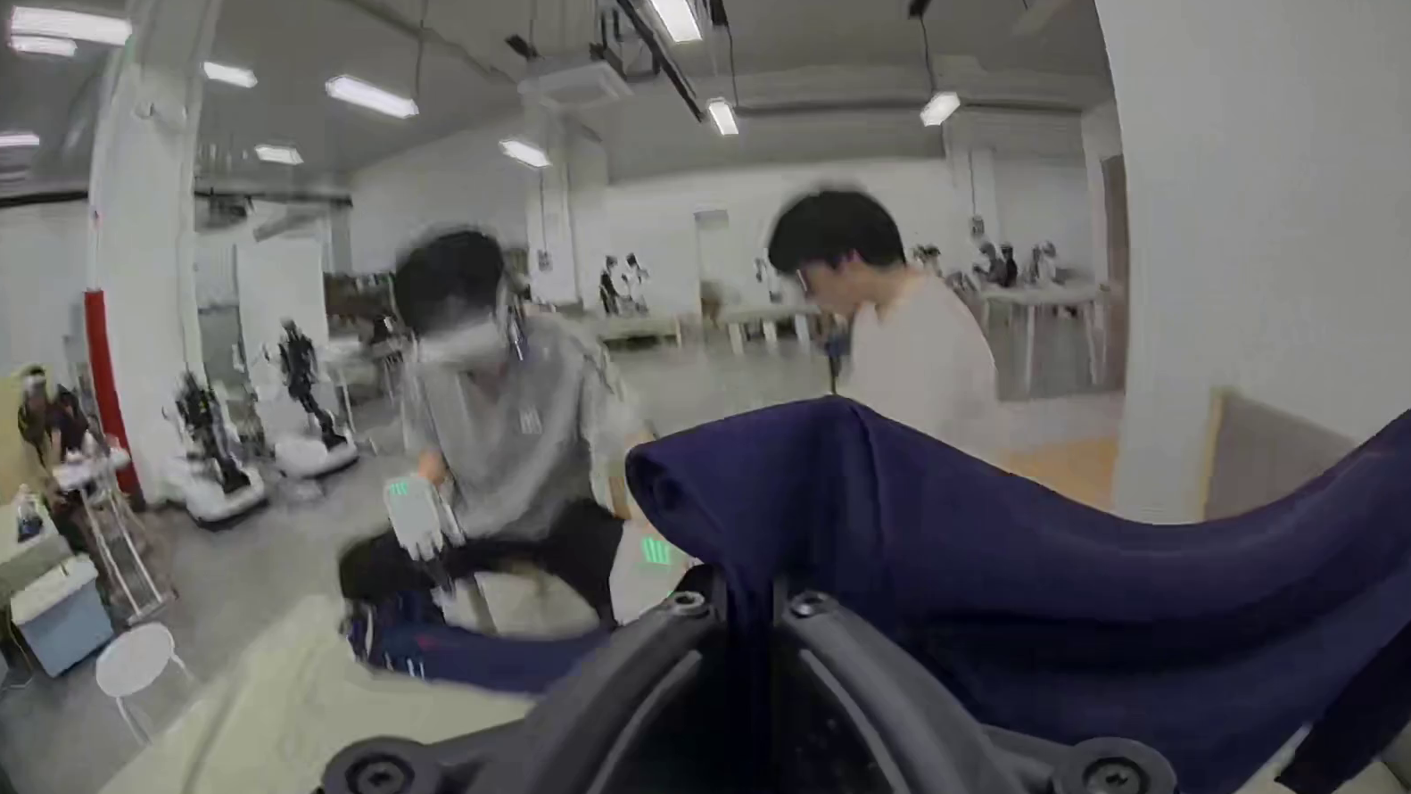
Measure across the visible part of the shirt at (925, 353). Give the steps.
Physical span ≈ 29.7 cm
Edge pixels: (853, 322), (995, 384)
Apparent span = √((995 − 853)² + (384 − 322)²) = 155 px
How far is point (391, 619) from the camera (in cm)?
79.8
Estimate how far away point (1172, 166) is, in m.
0.839
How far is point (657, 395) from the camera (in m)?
4.893
